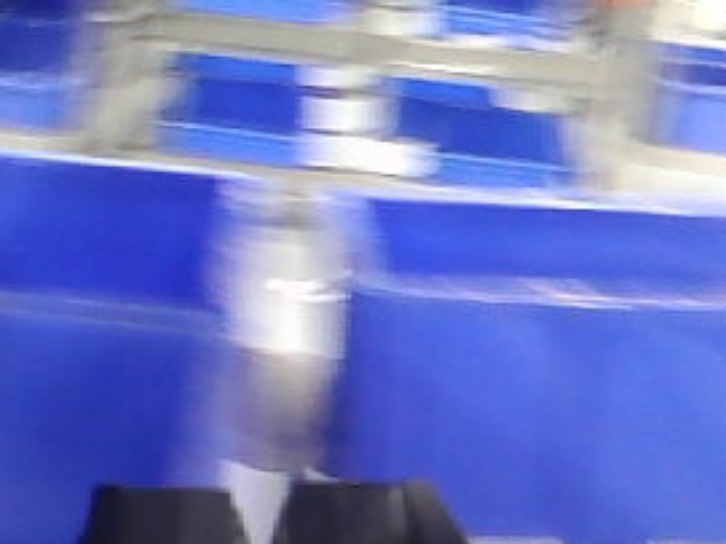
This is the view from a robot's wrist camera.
Prompt: Compute the depth of the surface at (x=52, y=213) in camera coordinates. Report lengths in centimeters. Roughly is fine.
Response: Maybe 107 cm.

Prompt: Compute the depth of the surface at (x=515, y=446) in camera coordinates. Report lengths in centimeters. Roughly is fine.
Response: Maybe 78 cm.

Prompt: Compute the depth of the surface at (x=4, y=419) in camera coordinates. Report lengths in centimeters. Roughly is fine.
Response: Maybe 61 cm.

